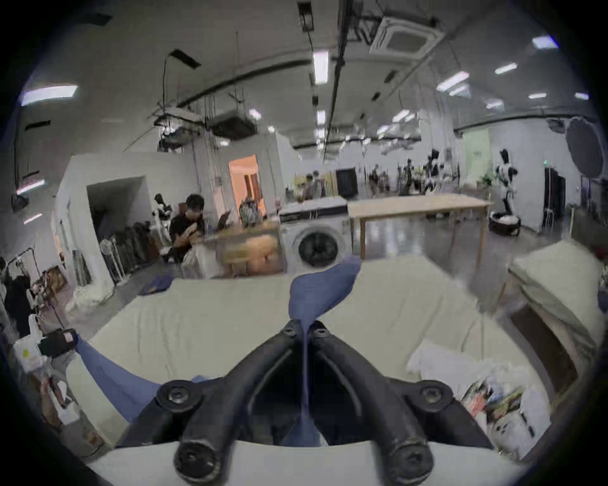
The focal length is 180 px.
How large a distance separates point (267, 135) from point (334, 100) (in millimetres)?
2635

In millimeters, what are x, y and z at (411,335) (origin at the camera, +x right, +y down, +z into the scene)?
(357, 306, 478)

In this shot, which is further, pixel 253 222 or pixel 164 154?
pixel 164 154

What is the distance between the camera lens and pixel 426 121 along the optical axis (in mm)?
4183

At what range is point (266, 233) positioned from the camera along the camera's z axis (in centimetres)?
162.6

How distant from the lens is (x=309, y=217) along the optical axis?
1466 millimetres

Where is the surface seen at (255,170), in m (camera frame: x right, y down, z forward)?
(-1.762, -2.645, 6.049)

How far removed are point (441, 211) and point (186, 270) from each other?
2.755m

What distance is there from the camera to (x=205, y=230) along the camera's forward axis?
1.839 metres

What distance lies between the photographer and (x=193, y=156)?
5.208 meters

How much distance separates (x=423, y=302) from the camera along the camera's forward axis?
0.598 metres

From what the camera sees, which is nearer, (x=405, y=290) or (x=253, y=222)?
(x=405, y=290)

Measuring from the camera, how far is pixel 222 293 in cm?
93.5

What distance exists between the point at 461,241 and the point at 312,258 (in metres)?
2.550

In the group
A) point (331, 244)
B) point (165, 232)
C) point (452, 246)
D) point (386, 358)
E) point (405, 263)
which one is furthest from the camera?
point (165, 232)

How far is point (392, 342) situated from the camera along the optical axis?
0.477 metres

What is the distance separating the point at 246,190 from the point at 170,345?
6460 mm

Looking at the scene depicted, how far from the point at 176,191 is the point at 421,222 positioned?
695.1 centimetres

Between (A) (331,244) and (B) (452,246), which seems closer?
(A) (331,244)

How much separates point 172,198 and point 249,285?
542.7 cm

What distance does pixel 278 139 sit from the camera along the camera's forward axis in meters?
5.790

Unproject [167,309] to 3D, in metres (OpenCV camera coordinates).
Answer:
(-0.775, 0.380, 0.787)

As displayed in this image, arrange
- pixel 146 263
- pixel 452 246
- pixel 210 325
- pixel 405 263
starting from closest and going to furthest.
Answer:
pixel 210 325 → pixel 405 263 → pixel 452 246 → pixel 146 263
